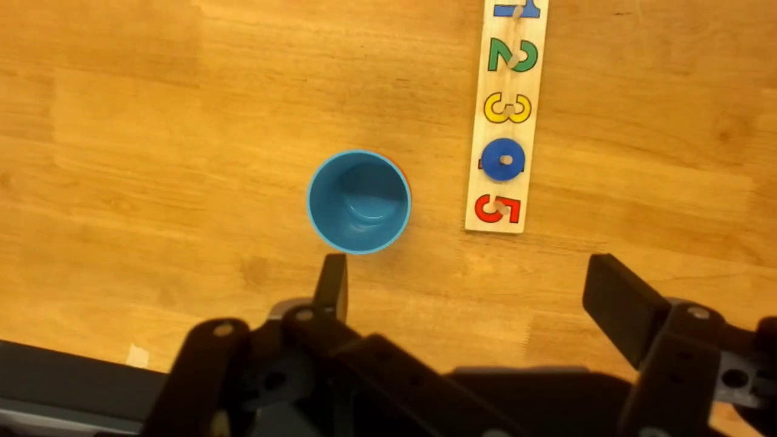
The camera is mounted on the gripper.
If the blue disc is going to bump into the blue cup by moving sideways, it has to move which way in the picture, left or right? -> left
Does nudging the blue disc on its right side, as the camera sees it, move it farther or closer, relative to the blue cup? -> closer
